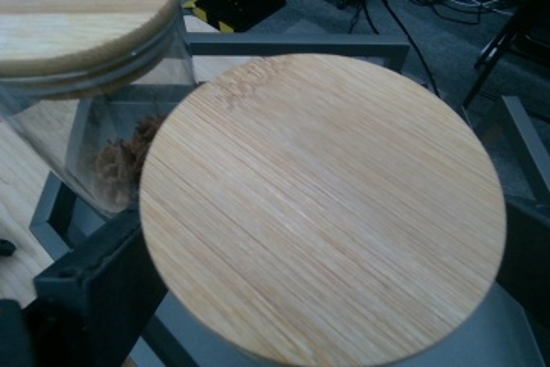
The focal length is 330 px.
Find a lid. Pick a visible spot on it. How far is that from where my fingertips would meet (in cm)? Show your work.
Where the fingertips would meet: at (326, 202), depth ≈ 11.2 cm
Lid: at (321, 207), depth ≈ 6.2 cm
Forward = object depth − fingertip depth = 6.2 − 11.2 = -5.0 cm
Right of the fingertips ≈ -0.5 cm
Down from the fingertips ≈ -0.2 cm
Straight-line distance = √(forward² + right² + down²) = √((-5.0)² + (-0.5)² + (-0.2)²) = 5.0 cm
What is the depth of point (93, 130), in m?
0.097
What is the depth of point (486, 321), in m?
0.201
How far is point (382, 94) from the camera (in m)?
0.077
